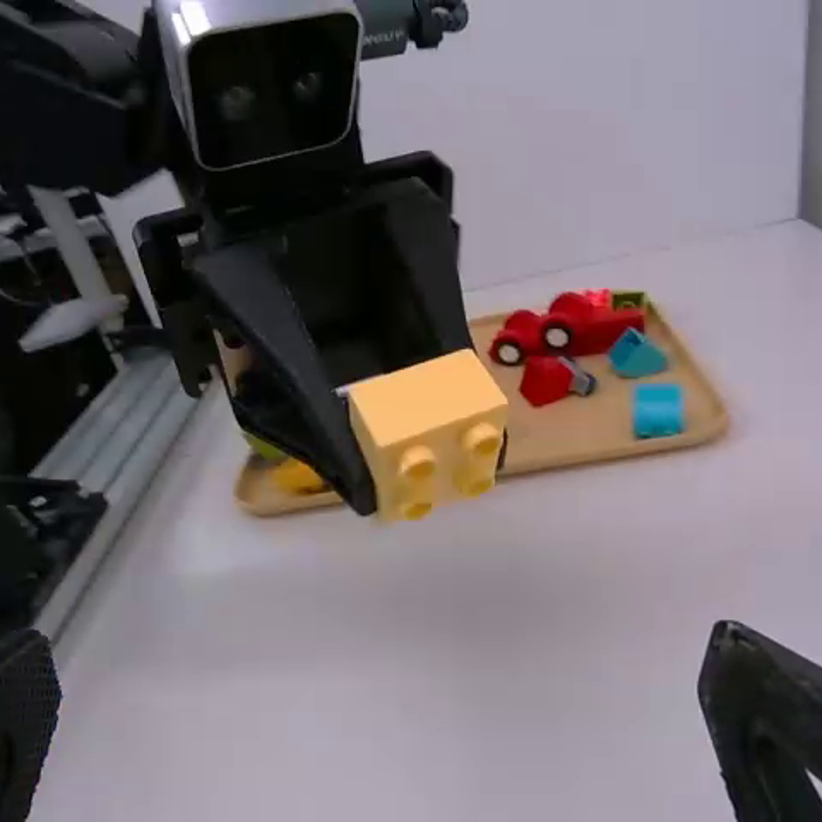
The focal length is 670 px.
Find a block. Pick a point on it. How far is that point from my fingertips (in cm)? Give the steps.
Where the fingertips would meet: at (376, 665), depth ≈ 9.5 cm
Block: at (428, 420), depth ≈ 15.1 cm
Forward = object depth − fingertip depth = 15.1 − 9.5 = 5.6 cm
Right of the fingertips ≈ 1.2 cm
Down from the fingertips ≈ -3.4 cm
Total distance = √(forward² + right² + down²) = √(5.6² + 1.2² + (-3.4)²) = 6.7 cm
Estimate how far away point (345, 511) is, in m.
0.51
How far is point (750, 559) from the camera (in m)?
0.37
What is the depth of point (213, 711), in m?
0.38
